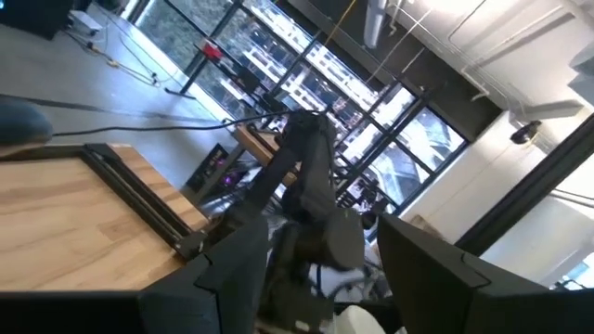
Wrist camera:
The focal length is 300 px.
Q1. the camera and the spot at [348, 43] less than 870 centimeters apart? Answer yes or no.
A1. yes

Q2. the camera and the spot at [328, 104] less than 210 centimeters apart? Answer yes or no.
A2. no

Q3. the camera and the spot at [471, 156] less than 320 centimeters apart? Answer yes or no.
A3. no

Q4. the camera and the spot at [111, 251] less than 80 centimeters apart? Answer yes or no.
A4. yes

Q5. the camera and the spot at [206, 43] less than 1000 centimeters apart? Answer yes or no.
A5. yes

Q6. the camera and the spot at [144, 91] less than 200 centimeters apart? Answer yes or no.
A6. no

